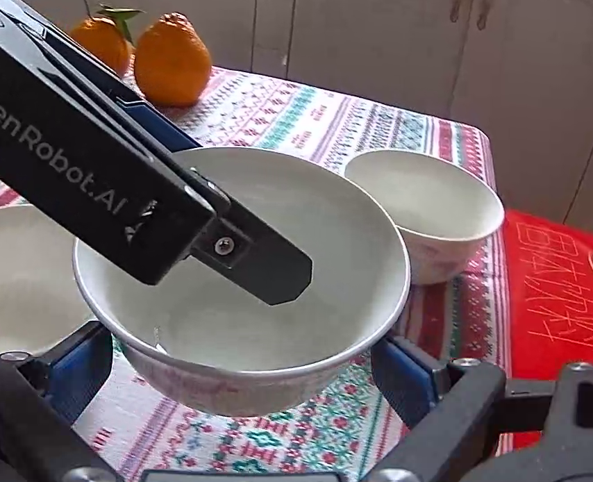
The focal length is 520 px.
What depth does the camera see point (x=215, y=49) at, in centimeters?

~116.5 centimeters

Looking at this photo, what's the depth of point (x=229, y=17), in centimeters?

~111.3 centimeters

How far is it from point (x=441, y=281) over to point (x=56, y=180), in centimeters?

~28.1 centimeters

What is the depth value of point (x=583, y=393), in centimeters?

~8.6 centimeters

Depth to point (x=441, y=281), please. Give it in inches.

~12.8 inches

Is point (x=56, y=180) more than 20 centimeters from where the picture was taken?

nope

